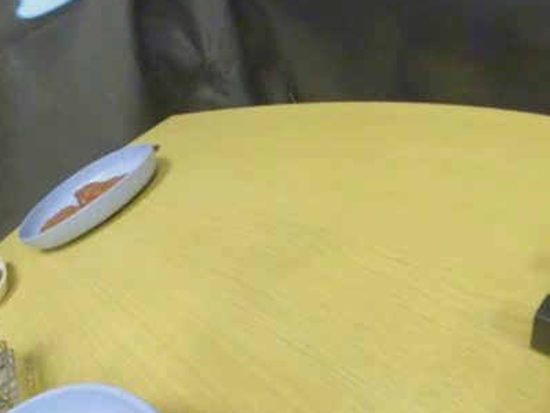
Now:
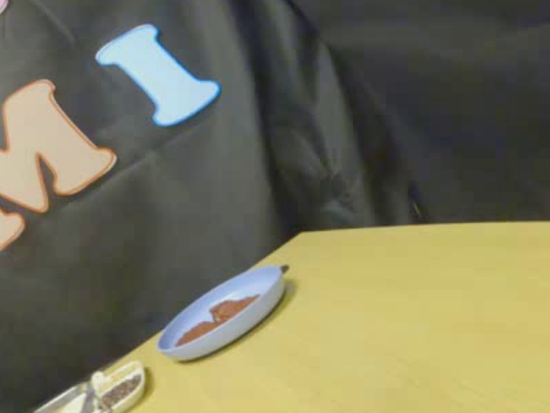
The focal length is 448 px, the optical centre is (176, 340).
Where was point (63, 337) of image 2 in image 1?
out of view
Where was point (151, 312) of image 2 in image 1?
[10, 204]
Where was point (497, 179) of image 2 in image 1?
[386, 74]
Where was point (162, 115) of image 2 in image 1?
[26, 9]
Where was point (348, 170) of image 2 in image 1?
[224, 58]
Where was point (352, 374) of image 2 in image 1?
[244, 250]
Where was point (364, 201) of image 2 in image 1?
[240, 87]
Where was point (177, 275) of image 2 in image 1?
[33, 167]
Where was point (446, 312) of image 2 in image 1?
[349, 185]
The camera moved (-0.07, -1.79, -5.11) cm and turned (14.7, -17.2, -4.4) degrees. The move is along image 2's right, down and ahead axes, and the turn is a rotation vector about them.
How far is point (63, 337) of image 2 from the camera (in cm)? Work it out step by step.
Same point in image 1: out of view, so can't triangulate
Depth ≈ 95.2 cm
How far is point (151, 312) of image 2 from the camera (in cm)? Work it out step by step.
Same point in image 1: (10, 204)
Lens distortion: too large to triangulate
Depth ≈ 94.2 cm
